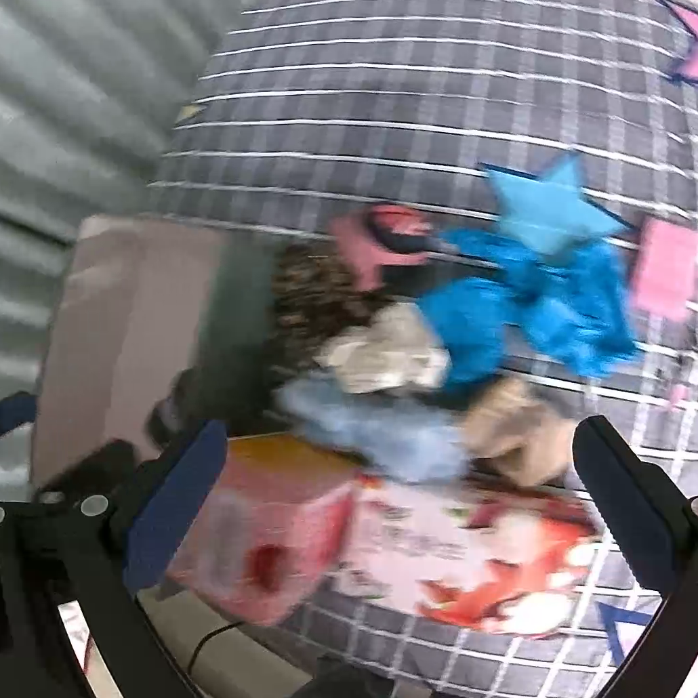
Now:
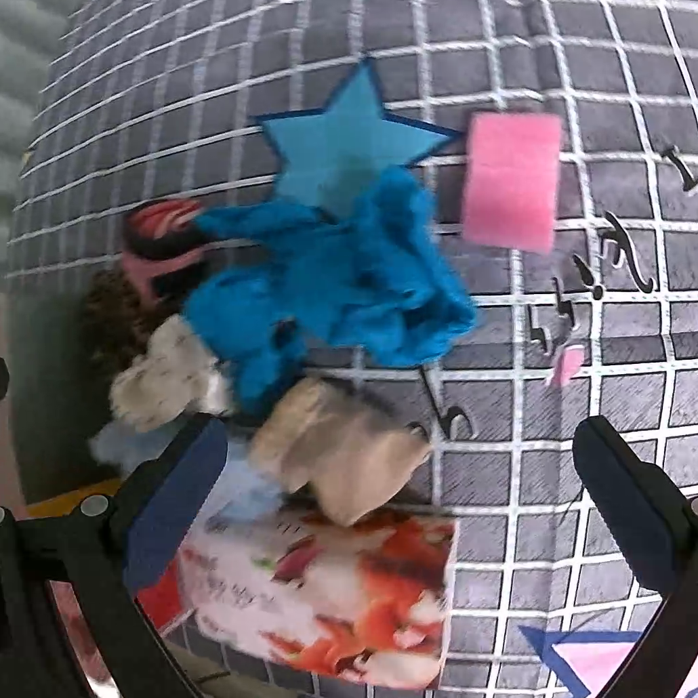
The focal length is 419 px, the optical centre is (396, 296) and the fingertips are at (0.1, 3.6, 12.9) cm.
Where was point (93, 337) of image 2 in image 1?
[288, 300]
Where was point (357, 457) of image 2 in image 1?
[550, 435]
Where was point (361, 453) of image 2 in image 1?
[552, 433]
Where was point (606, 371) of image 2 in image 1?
[696, 407]
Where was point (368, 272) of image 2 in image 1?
[584, 308]
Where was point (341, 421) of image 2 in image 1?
[542, 408]
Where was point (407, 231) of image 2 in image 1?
[612, 287]
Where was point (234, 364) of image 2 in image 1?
[455, 353]
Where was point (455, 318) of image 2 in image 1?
[625, 350]
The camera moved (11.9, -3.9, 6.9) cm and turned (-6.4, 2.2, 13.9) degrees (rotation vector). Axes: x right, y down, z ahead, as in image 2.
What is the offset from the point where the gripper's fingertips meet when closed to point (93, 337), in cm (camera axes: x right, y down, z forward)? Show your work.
Match in image 1: (288, 300)
Lens distortion: too large to triangulate
Depth by eye ≈ 24.3 cm
Right of the camera ≈ -21.9 cm
Down from the camera ≈ 3.0 cm
From the fingertips = (right, down, depth) − fingertips = (-21.9, 3.0, 24.3) − (0.1, 3.6, 12.9) = (-22.0, -0.6, 11.4) cm
Between the fingers? no
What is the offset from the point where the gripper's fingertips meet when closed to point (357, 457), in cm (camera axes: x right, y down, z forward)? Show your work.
Match in image 1: (550, 435)
Lens distortion: too large to triangulate
Depth by eye ≈ 17.6 cm
Right of the camera ≈ -1.8 cm
Down from the camera ≈ 7.1 cm
From the fingertips = (right, down, depth) − fingertips = (-1.8, 7.1, 17.6) − (0.1, 3.6, 12.9) = (-1.9, 3.5, 4.7) cm
Between the fingers? no
